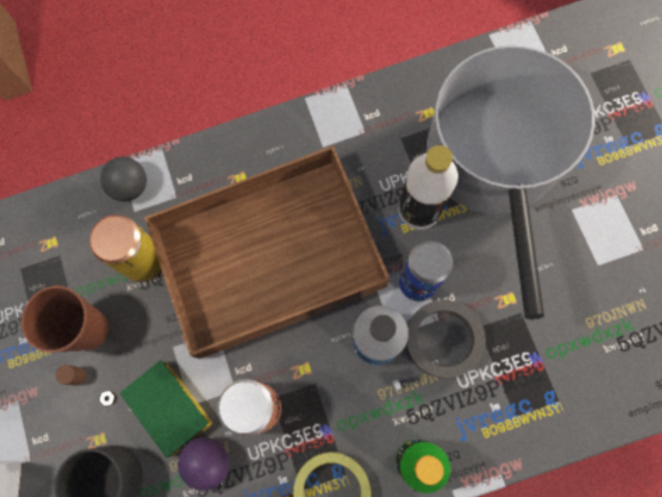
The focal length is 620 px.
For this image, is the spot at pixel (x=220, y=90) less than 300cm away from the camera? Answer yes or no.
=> Yes.
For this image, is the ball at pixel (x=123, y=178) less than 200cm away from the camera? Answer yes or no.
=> Yes.
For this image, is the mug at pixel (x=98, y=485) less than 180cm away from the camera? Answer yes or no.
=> Yes.
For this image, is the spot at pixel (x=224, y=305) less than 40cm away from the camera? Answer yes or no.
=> No.
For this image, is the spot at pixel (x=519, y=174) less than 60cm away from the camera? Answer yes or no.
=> No.
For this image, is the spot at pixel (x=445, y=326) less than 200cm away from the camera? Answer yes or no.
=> Yes.
